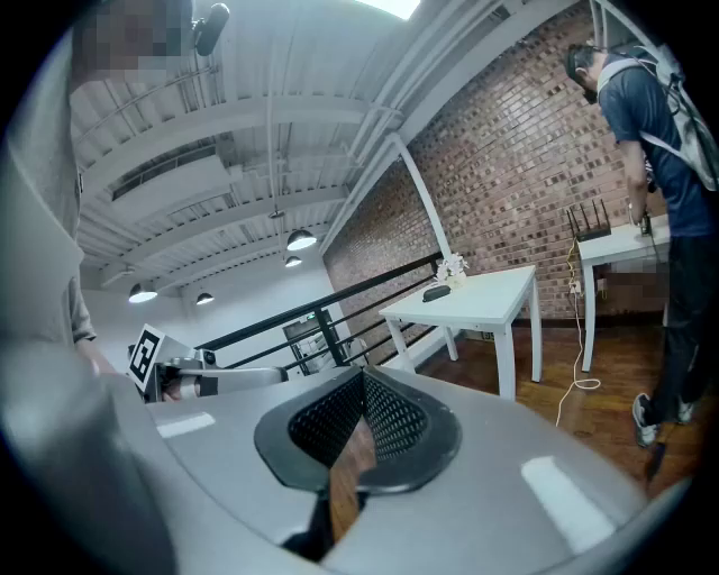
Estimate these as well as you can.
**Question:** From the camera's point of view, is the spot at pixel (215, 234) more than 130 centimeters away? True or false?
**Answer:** true

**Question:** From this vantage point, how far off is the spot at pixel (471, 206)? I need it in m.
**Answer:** 1.415 meters

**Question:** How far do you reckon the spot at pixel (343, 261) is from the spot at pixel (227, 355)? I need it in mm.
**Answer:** 4948 millimeters

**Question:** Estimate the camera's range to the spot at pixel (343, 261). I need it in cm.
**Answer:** 477.1 centimeters

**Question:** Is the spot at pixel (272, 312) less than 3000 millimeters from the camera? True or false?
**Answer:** false

